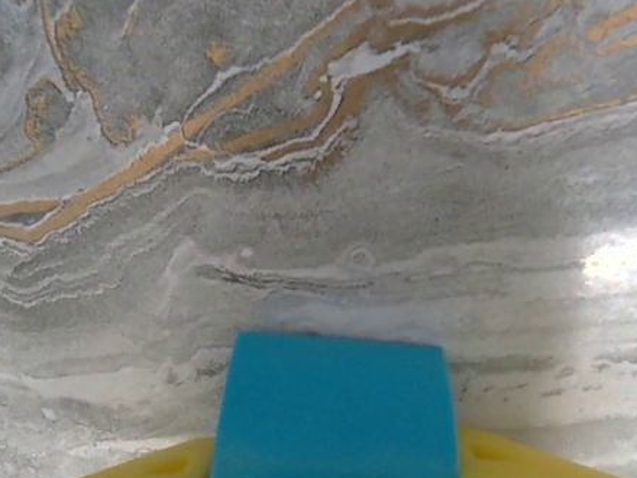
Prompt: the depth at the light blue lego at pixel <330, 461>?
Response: I'd say 0.070 m.

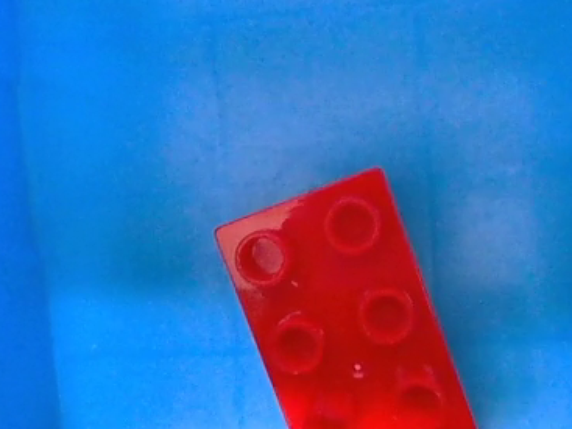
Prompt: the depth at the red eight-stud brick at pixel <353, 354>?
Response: I'd say 0.103 m.

